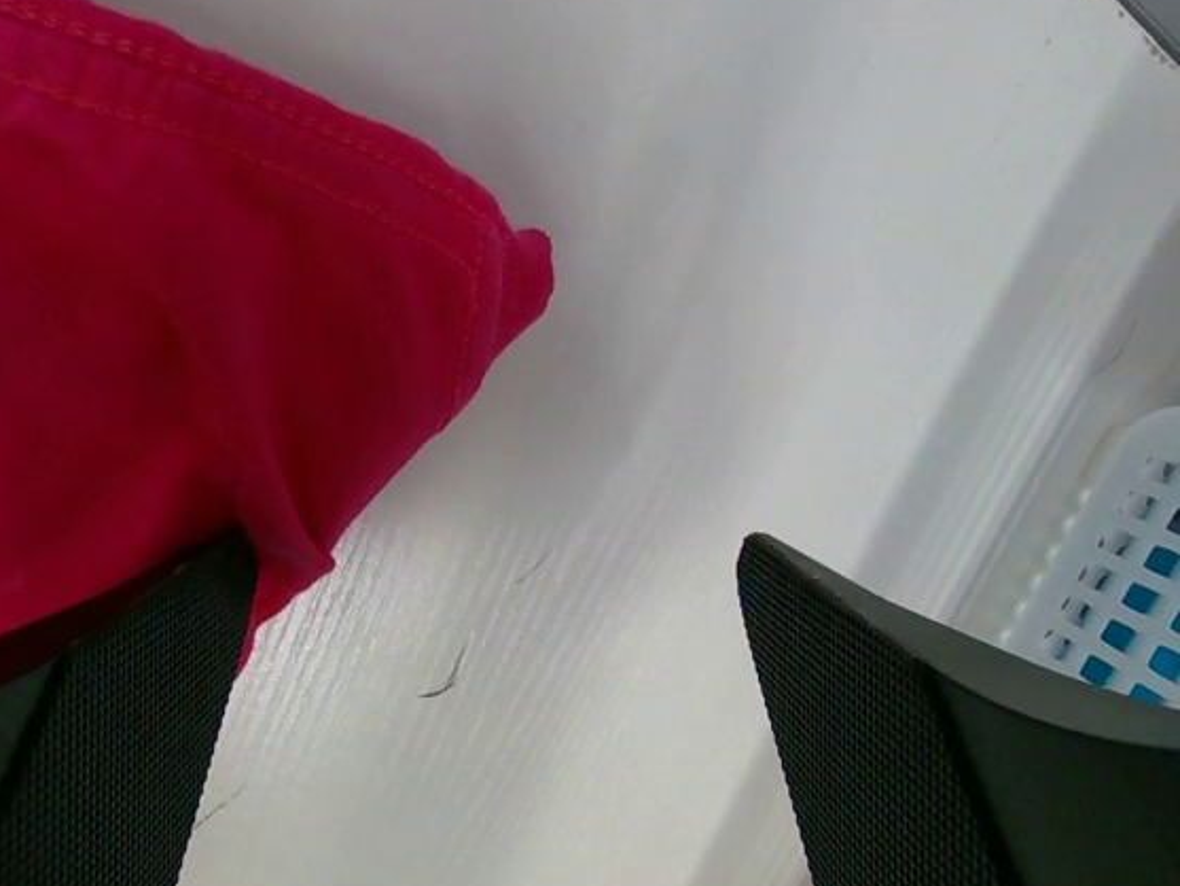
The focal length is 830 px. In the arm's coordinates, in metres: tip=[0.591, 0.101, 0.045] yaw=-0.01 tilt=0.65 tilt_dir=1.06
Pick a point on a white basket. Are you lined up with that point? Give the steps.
White basket: at (1098, 622)
Where the gripper would land if lowered vertically: (452, 495)
Error right in the picture ≈ 0.162 m
Error up in the picture ≈ -0.045 m
Picture right, in the arm's axes = (cos(yaw), sin(yaw)) = (cos(-0.01), sin(-0.01)) = (1.000, -0.010)
Picture up, in the arm's axes = (-sin(yaw), cos(yaw)) = (0.010, 1.000)
Move = error right × picture right + error up × picture up = 0.162 × (1.000, -0.010) + (-0.045) × (0.010, 1.000) = (0.162, -0.047) m
Target = tip + move = (0.591, 0.101) + (0.162, -0.047) = (0.753, 0.054) m
Length of the move = √(0.162² + (-0.047)²) = 0.169 m
Lined up (within 0.02 m)? 0.169 ≥ 0.02, so no
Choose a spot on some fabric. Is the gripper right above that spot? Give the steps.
Fabric: at (155, 299)
Where the gripper would land if lowered vertically: (452, 495)
Error right in the picture ≈ -0.051 m
Error up in the picture ≈ 0.044 m
Picture right, in the arm's axes = (cos(yaw), sin(yaw)) = (cos(-0.01), sin(-0.01)) = (1.000, -0.010)
Picture up, in the arm's axes = (-sin(yaw), cos(yaw)) = (0.010, 1.000)
Move = error right × picture right + error up × picture up = -0.051 × (1.000, -0.010) + 0.044 × (0.010, 1.000) = (-0.051, 0.045) m
Target = tip + move = (0.591, 0.101) + (-0.051, 0.045) = (0.540, 0.146) m
Length of the move = √((-0.051)² + 0.045²) = 0.068 m
Lined up (within 0.02 m)? 0.068 ≥ 0.02, so no
